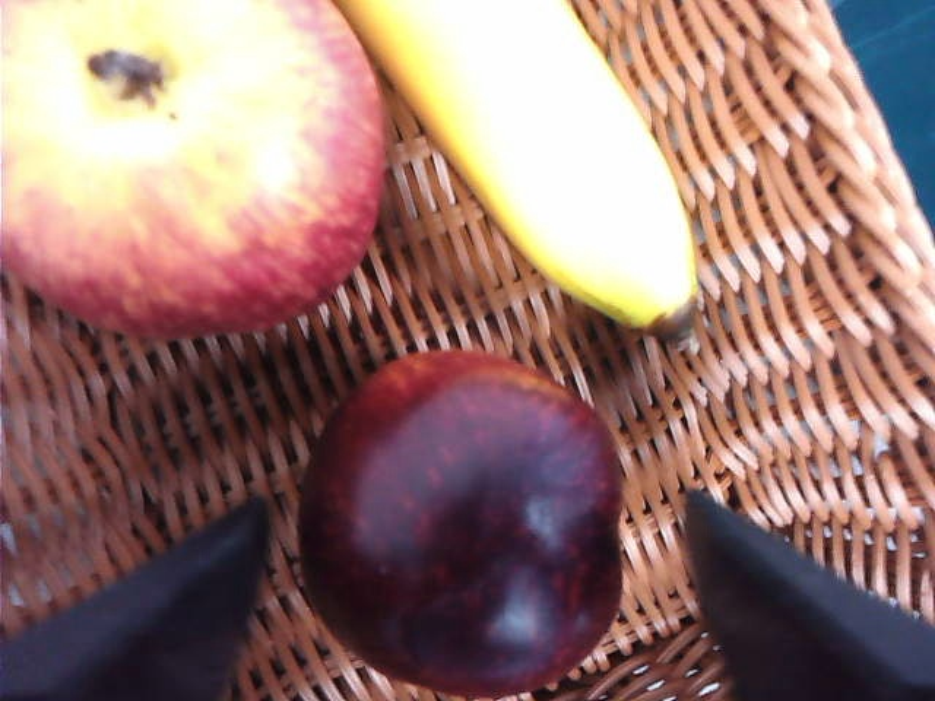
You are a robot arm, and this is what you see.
nearest to tool tip (the brown wicker basket at pixel (799,412) vs the glossy dark maroon plum at pixel (459,514)) ... glossy dark maroon plum
the yellow banana at pixel (504,79) from gripper fingertips (centimetres) ... 8
in-plane offset from the gripper axis to the red-orange apple at pixel (193,142) (centimetres) ... left: 4, up: 7
